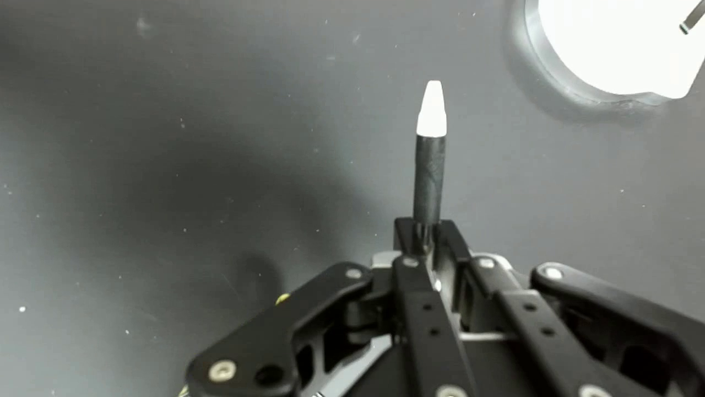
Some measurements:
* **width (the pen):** 1.1 cm
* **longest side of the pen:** 6.7 cm
